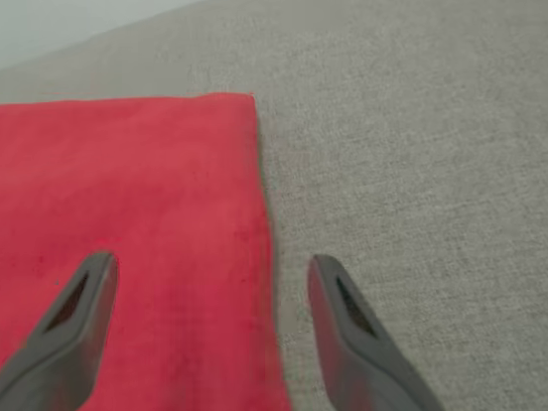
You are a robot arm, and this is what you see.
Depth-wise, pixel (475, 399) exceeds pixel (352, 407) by 5.5cm.
